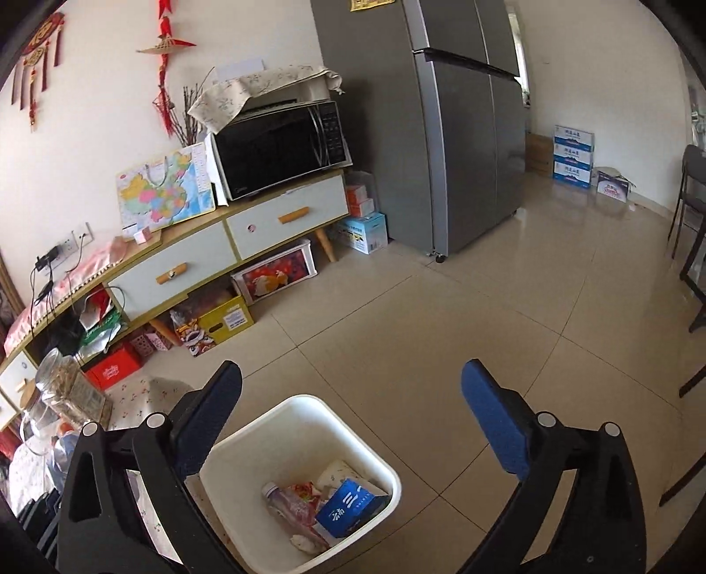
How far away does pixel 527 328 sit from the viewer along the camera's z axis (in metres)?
0.71

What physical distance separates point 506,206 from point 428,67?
0.86 m

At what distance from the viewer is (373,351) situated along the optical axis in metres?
0.78

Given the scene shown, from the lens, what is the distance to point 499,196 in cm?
112.9

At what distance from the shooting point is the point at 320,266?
1.21 metres

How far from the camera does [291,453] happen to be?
1.352ft

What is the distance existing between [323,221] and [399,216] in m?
0.33

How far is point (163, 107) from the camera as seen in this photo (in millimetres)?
659

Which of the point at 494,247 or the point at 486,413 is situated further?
the point at 494,247

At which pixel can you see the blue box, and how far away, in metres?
[350,506], 0.330 metres

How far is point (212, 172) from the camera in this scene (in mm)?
796

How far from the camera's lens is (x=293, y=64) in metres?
0.91

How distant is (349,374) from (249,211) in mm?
622

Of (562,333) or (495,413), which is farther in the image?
(562,333)

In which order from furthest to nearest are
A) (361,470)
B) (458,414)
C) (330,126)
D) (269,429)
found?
(330,126)
(458,414)
(361,470)
(269,429)

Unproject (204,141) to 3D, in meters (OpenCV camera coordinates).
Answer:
(-0.563, -0.555, 0.811)

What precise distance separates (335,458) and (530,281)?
89.7 centimetres

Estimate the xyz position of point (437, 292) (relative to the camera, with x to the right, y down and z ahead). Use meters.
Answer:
(0.298, 0.016, 0.932)
